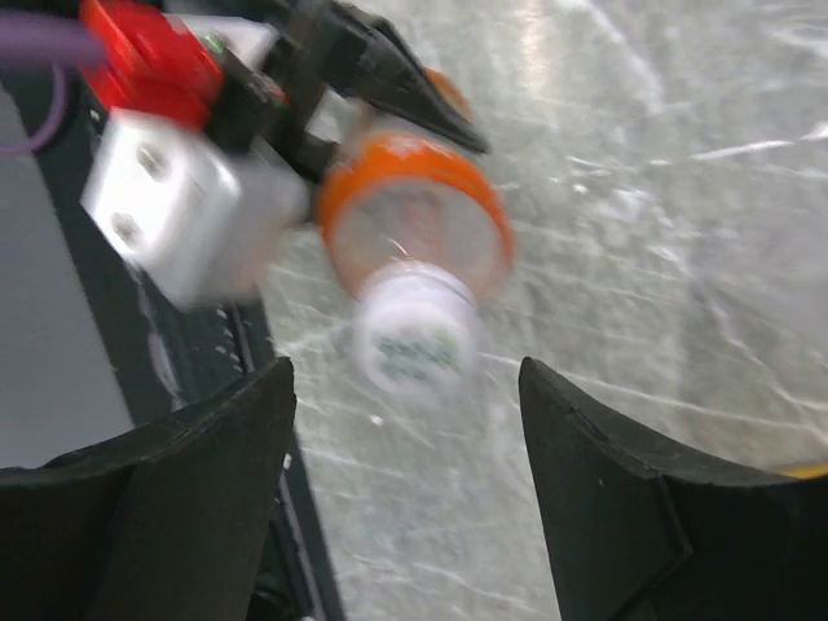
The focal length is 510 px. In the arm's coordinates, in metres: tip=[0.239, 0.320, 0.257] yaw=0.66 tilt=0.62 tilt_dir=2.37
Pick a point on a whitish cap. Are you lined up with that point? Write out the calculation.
Whitish cap: at (417, 339)
Where the gripper would land if lowered straight down: (405, 370)
Error right in the image ≈ 0.006 m
Error up in the image ≈ 0.018 m
Image right, in the arm's axes = (cos(yaw), sin(yaw)) = (cos(0.66), sin(0.66)) = (0.790, 0.613)
Image up, in the arm's axes = (-sin(yaw), cos(yaw)) = (-0.613, 0.790)
Move = error right * image right + error up * image up = 0.006 * (0.790, 0.613) + 0.018 * (-0.613, 0.790) = (-0.006, 0.018) m
Target = tip + move = (0.239, 0.320) + (-0.006, 0.018) = (0.233, 0.338) m
Length of the move = sqrt((-0.006)^2 + 0.018^2) = 0.019 m
Lined up (within 0.02 m)? 0.019 < 0.02, so yes
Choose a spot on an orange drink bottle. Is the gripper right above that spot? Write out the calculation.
Orange drink bottle: at (412, 220)
Where the gripper would land if lowered straight down: (405, 370)
Error right in the image ≈ 0.000 m
Error up in the image ≈ 0.043 m
Image right, in the arm's axes = (cos(yaw), sin(yaw)) = (cos(0.66), sin(0.66)) = (0.790, 0.613)
Image up, in the arm's axes = (-sin(yaw), cos(yaw)) = (-0.613, 0.790)
Move = error right * image right + error up * image up = 0.000 * (0.790, 0.613) + 0.043 * (-0.613, 0.790) = (-0.026, 0.034) m
Target = tip + move = (0.239, 0.320) + (-0.026, 0.034) = (0.213, 0.354) m
Length of the move = sqrt((-0.026)^2 + 0.034^2) = 0.043 m
Lined up (within 0.02 m)? 0.043 >= 0.02, so no
